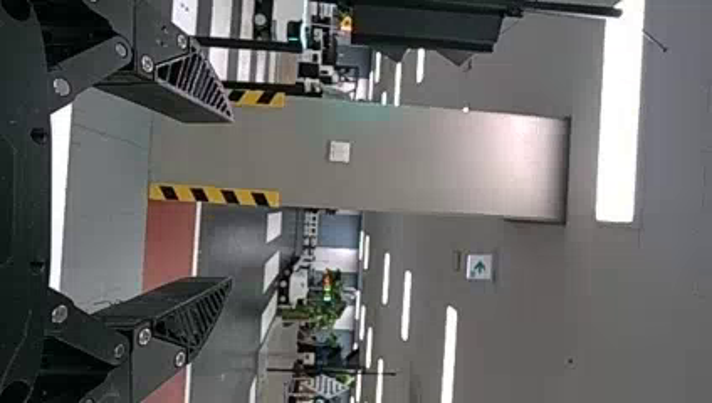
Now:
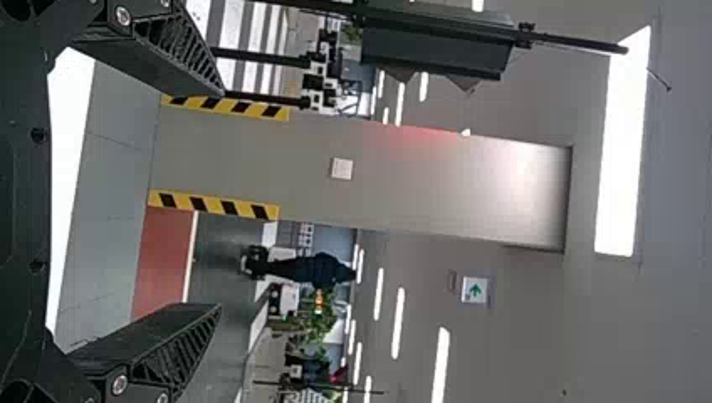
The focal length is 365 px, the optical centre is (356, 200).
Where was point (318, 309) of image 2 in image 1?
[327, 296]
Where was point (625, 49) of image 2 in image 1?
[619, 12]
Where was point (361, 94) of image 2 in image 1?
[358, 80]
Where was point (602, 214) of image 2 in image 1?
[602, 182]
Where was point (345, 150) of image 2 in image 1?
[341, 133]
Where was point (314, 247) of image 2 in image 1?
[320, 236]
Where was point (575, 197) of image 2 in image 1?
[574, 167]
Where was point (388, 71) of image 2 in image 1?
[384, 52]
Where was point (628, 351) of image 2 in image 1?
[632, 316]
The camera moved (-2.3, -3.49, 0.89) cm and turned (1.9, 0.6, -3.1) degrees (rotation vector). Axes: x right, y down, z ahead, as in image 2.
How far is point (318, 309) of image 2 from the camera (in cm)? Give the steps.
In image 1: (327, 296)
Lens distortion: small
With the camera's turn undone = (327, 296) rotated by (-1.9, -0.6, 3.1) degrees = (317, 307)
Disparity in y = 307 - 309 = -2 px, too small to triangulate
Depth by eye: about 952.4 cm
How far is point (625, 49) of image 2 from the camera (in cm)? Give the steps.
In image 1: (619, 12)
Lens distortion: small
With the camera's turn undone = (619, 12) rotated by (-1.9, -0.6, 3.1) degrees = (618, 42)
Disparity in x = 618 - 625 = -7 px, too small to triangulate
Depth by eye: about 165.8 cm
